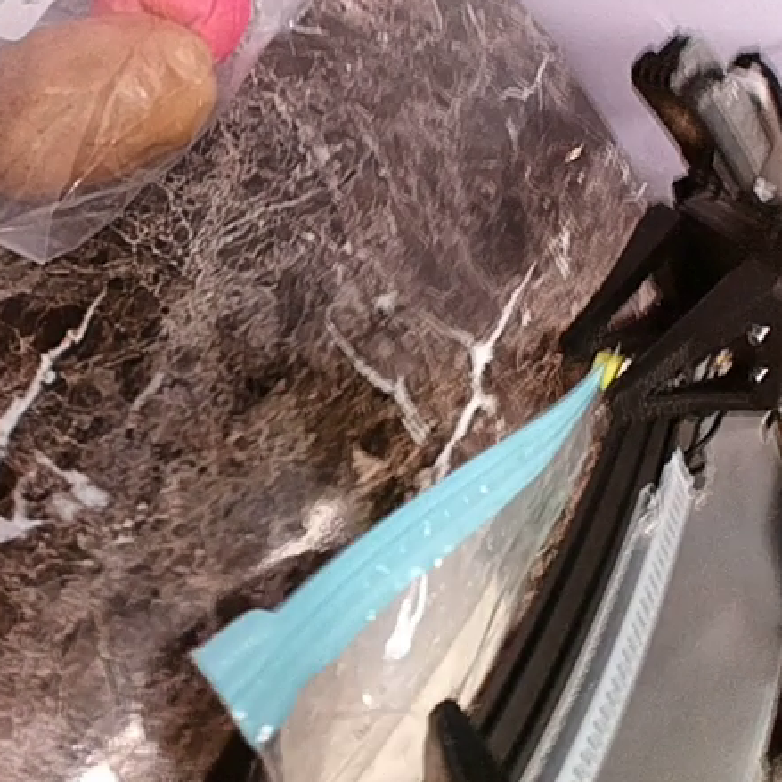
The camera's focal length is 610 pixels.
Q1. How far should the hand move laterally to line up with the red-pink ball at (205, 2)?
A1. left 5.2cm

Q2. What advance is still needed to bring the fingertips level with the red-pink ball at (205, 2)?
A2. 16.5cm

